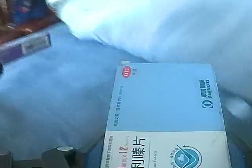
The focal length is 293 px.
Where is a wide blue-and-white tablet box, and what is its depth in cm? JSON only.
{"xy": [165, 138], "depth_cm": 11.5}
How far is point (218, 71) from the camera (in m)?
0.633
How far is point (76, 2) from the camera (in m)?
1.193
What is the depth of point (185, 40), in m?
0.698
